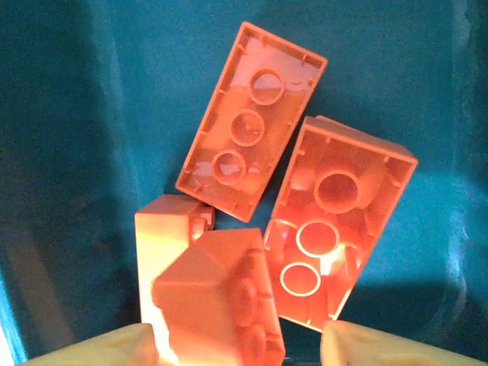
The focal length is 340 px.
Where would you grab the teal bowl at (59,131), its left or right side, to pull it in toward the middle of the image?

right

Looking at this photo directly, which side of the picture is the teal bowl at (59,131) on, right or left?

left

